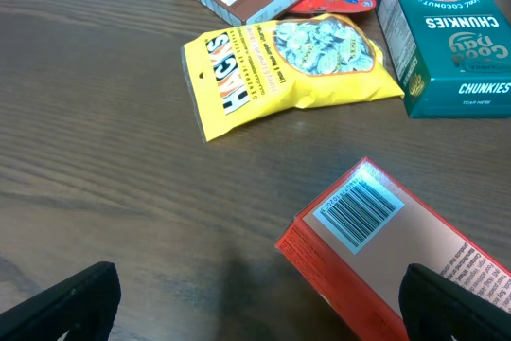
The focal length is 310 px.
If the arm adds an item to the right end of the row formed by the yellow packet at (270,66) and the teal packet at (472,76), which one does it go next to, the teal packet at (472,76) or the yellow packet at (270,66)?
The teal packet
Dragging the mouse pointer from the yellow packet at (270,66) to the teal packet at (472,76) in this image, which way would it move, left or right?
Right
